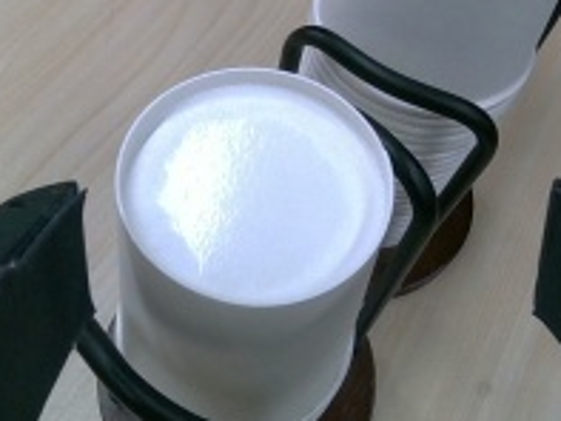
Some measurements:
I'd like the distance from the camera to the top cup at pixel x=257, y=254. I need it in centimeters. approximately 11.4 centimeters
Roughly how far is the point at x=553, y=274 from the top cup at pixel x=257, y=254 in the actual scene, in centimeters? approximately 4.9 centimeters
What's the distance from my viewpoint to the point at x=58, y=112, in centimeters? approximately 30.1 centimeters
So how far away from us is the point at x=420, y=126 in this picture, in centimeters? approximately 19.3 centimeters
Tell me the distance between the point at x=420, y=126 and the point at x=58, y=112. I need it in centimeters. approximately 18.9 centimeters
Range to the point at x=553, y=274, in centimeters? approximately 9.6 centimeters
